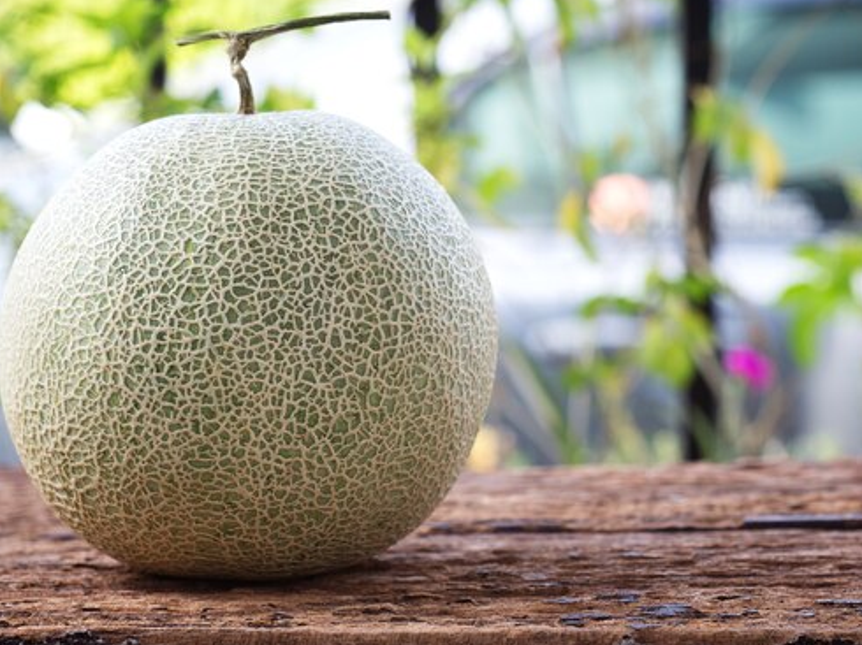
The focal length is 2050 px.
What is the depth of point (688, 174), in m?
1.191
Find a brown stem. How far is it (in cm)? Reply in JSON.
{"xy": [259, 34], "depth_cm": 67.4}
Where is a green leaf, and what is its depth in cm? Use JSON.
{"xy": [824, 290], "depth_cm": 106.8}
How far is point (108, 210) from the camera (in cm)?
65.1
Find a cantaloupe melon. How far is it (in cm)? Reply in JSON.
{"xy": [245, 345], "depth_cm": 63.3}
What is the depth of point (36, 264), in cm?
65.8
